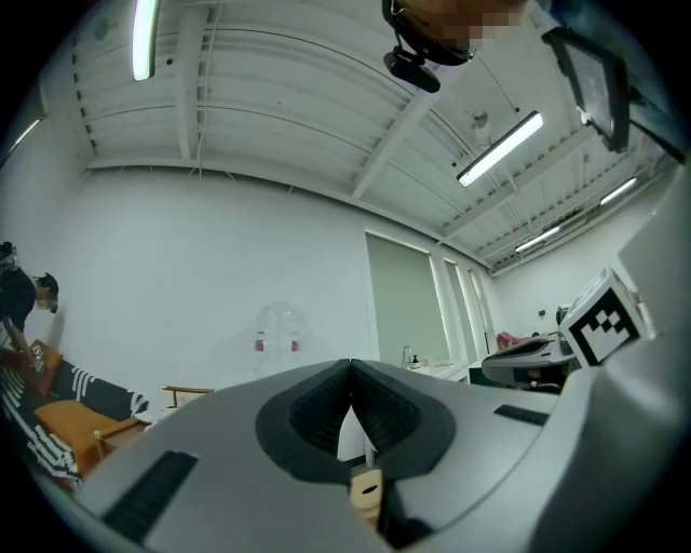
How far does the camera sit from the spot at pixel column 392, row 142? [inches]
47.8
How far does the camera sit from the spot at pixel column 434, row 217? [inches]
93.0
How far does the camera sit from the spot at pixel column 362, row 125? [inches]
46.8
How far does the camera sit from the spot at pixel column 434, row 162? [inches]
59.2
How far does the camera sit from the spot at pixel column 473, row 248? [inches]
126.0
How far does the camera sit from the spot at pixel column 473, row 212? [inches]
82.7
